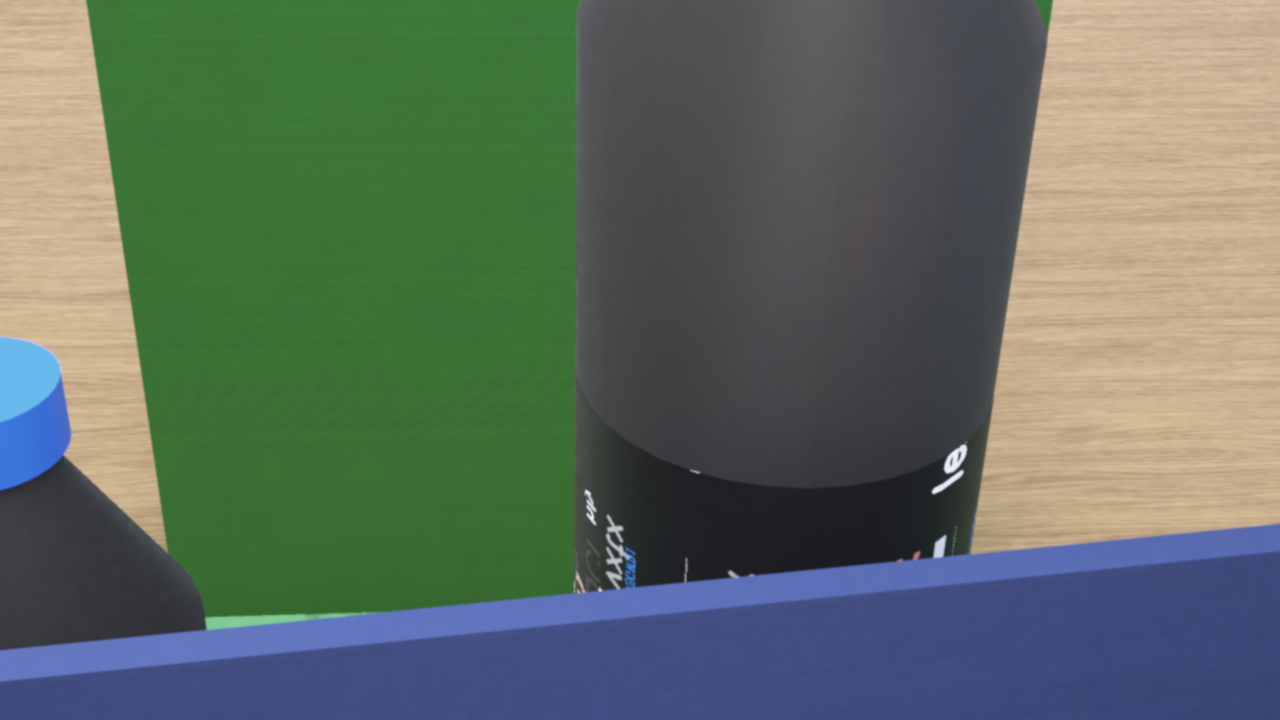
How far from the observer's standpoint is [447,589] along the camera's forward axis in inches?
66.62

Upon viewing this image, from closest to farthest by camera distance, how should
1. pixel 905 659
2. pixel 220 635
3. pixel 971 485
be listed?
pixel 220 635 → pixel 905 659 → pixel 971 485

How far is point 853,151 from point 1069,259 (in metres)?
2.153

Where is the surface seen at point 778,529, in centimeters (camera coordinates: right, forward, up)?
(2.7, 34.3, -3.3)

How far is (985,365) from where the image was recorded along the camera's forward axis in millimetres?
346

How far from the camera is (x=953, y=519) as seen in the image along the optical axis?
361 millimetres

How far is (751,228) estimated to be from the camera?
31.0 centimetres

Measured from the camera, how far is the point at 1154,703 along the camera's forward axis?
31.3 centimetres

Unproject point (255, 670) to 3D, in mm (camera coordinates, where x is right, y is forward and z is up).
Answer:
(-59, 273, -48)

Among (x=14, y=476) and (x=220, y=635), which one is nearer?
(x=220, y=635)

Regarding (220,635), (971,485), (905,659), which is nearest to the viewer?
(220,635)

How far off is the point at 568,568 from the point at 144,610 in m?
1.377

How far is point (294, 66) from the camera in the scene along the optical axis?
140.4 cm

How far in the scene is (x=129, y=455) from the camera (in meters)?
1.947

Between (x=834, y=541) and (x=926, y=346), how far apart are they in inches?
1.74

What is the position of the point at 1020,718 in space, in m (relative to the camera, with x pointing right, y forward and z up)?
(0.066, 0.309, -0.062)

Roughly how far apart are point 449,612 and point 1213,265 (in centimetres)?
224.9

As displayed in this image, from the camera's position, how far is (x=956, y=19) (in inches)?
11.87

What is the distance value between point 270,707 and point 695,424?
99 mm

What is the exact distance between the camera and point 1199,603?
302 millimetres

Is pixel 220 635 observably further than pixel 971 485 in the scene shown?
No

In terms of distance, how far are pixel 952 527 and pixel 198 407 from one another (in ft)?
4.215
